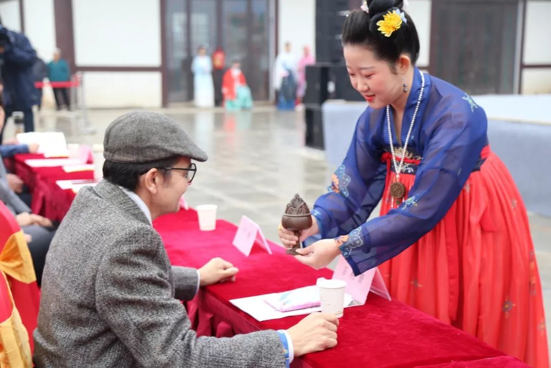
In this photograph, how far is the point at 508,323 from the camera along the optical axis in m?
1.89

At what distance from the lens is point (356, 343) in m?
1.49

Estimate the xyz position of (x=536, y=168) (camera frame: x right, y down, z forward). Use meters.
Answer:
(2.14, -0.12, 5.47)

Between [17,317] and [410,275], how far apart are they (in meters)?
1.07

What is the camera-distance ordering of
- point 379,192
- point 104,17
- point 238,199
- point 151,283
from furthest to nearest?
point 104,17 → point 238,199 → point 379,192 → point 151,283

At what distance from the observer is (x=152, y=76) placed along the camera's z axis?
17.2 m

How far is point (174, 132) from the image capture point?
4.80ft

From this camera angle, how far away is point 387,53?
171 cm

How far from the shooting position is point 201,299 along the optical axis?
201cm

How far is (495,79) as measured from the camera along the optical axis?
20.0 meters

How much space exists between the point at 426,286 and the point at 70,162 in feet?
9.06

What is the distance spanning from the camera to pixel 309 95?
8.77 metres

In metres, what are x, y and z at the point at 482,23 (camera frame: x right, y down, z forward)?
(5.99, -4.62, 19.23)

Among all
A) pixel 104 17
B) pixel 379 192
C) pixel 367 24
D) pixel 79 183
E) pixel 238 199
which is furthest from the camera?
pixel 104 17

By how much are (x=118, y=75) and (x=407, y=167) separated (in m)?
15.7

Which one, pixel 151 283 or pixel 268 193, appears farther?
pixel 268 193

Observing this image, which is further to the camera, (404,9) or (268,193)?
(268,193)

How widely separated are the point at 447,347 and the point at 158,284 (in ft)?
2.10

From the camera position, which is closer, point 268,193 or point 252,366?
point 252,366

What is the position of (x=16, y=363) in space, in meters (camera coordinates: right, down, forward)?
(-0.59, 0.41, 1.53)

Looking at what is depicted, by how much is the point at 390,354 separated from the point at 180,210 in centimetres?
161

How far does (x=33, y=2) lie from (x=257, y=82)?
621 centimetres

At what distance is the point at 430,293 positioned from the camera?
1.89m
